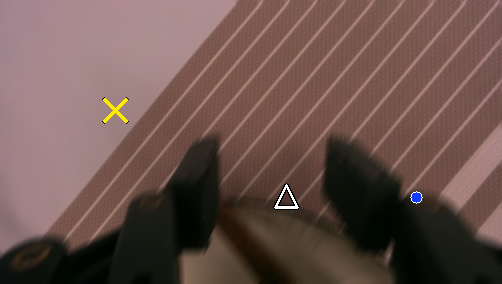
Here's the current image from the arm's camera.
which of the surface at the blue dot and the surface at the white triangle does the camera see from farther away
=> The surface at the white triangle.
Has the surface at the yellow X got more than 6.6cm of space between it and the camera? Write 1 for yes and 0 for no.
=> 1
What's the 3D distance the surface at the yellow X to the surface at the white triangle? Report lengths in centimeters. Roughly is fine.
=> 12cm.
